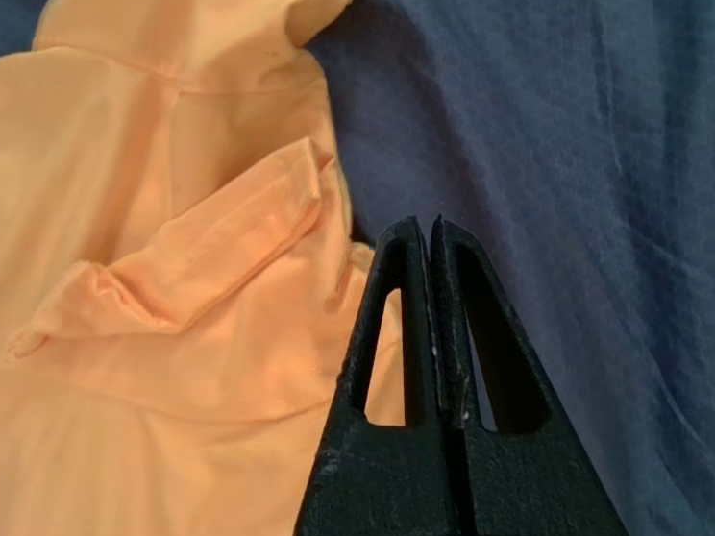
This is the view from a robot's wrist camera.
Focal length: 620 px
The camera is separated from point (165, 411) by 11.1 inches.
The picture puts point (698, 499) at a depth of 9.3 inches.
The camera sees point (164, 102) at a depth of 11.2 inches.
